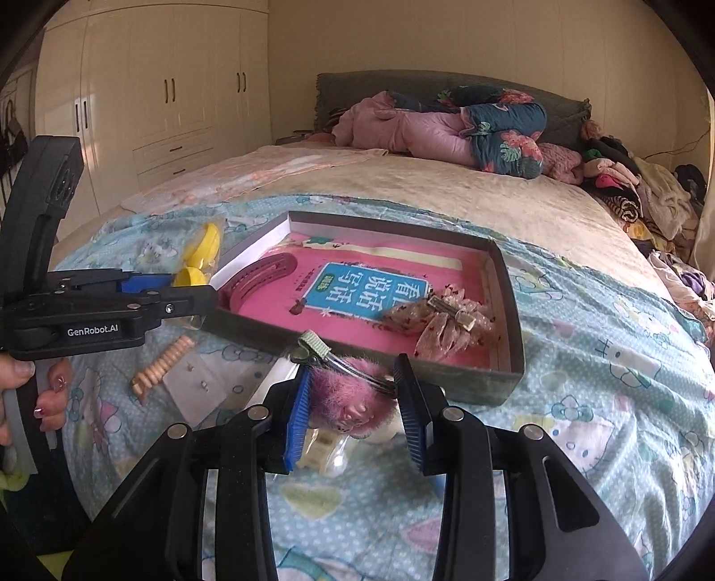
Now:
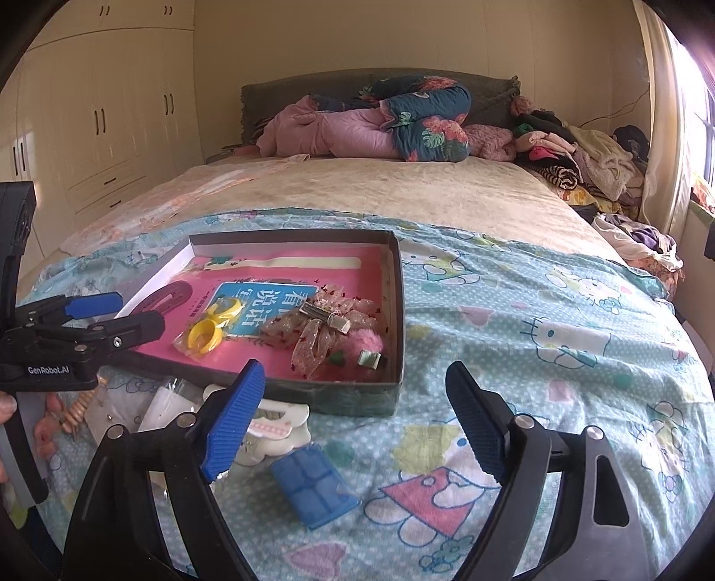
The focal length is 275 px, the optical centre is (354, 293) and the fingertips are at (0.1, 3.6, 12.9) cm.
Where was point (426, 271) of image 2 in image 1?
[518, 282]
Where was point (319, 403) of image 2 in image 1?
[448, 387]
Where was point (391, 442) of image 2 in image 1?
[505, 426]
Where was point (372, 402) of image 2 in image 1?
[493, 390]
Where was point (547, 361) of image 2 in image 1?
[615, 376]
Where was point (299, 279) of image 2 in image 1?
[407, 271]
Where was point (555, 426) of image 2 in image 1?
[618, 430]
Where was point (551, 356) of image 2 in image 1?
[619, 373]
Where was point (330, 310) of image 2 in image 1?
[457, 307]
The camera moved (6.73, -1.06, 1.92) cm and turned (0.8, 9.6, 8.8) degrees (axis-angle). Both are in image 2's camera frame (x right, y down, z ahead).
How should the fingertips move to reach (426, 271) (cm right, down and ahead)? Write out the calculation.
Same point in image 1: (518, 282)
Lens distortion: too large to triangulate
Depth by eye ~ 31.9 cm
Right of the camera ~ 8.5 cm
Down from the camera ~ -2.6 cm
From the fingertips = (right, down, depth) - fingertips = (8.5, -2.6, 31.9) - (0.1, 3.6, 12.9) = (8.4, -6.2, 19.0) cm
If I closed now, would that point be between the fingertips? no
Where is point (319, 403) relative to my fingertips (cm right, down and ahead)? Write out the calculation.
Same point in image 1: (448, 387)
Lens distortion: too large to triangulate
Depth by eye ~ 16.3 cm
Right of the camera ~ -2.2 cm
Down from the camera ~ 6.9 cm
From the fingertips = (right, down, depth) - fingertips = (-2.2, 6.9, 16.3) - (0.1, 3.6, 12.9) = (-2.3, 3.3, 3.4) cm
If I closed now, would that point be between the fingertips? no
